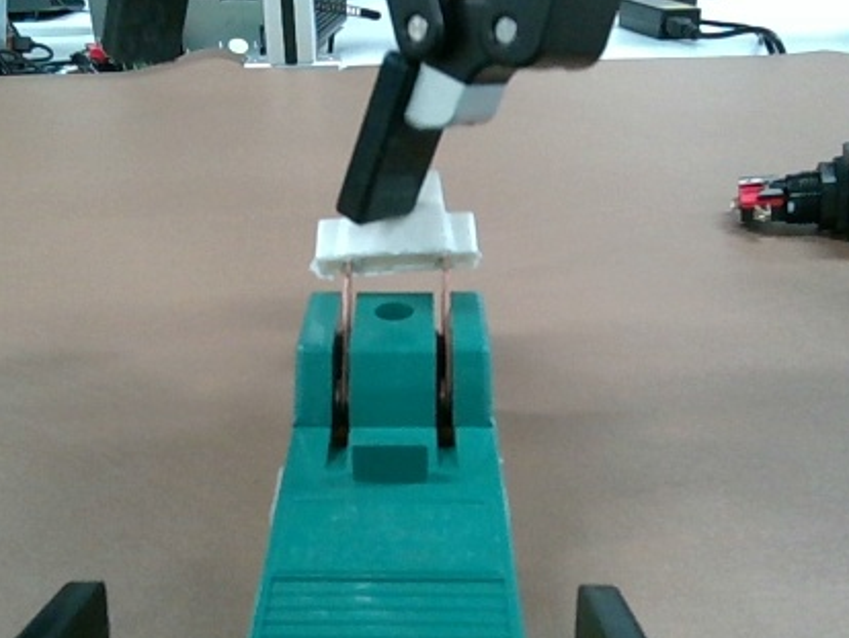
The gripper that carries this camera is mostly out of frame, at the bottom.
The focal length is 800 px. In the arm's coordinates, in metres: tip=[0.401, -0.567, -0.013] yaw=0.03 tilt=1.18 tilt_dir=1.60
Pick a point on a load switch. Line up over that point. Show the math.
Load switch: at (386, 589)
Where the gripper would land: (342, 629)
Gap right in the image ≈ 0.009 m
Gap up in the image ≈ -0.023 m (measured in the arm's xy plane; from this camera angle, the point appears above the landing spot)
Image right, in the arm's axes = (cos(yaw), sin(yaw)) = (cos(0.03), sin(0.03)) = (1.000, 0.030)
Image up, in the arm's axes = (-sin(yaw), cos(yaw)) = (-0.030, 1.000)
Move = gap right × image right + gap up × image up = 0.009 × (1.000, 0.030) + (-0.023) × (-0.030, 1.000) = (0.010, -0.023) m
Goal = tip + move = (0.401, -0.567) + (0.010, -0.023) = (0.411, -0.590) m
Distance to move = √(0.010² + (-0.023)²) = 0.025 m
Lined up before moving (within 0.02 m)? 0.025 ≥ 0.02, so no
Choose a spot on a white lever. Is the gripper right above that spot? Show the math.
White lever: at (390, 245)
Where the gripper would land: (342, 629)
Gap right in the image ≈ 0.012 m
Gap up in the image ≈ 0.065 m
Image right, in the arm's axes = (cos(yaw), sin(yaw)) = (cos(0.03), sin(0.03)) = (1.000, 0.030)
Image up, in the arm's axes = (-sin(yaw), cos(yaw)) = (-0.030, 1.000)
Move = gap right × image right + gap up × image up = 0.012 × (1.000, 0.030) + 0.065 × (-0.030, 1.000) = (0.010, 0.065) m
Goal = tip + move = (0.401, -0.567) + (0.010, 0.065) = (0.411, -0.502) m
Distance to move = √(0.010² + 0.065²) = 0.066 m
Lined up (within 0.02 m)? 0.066 ≥ 0.02, so no
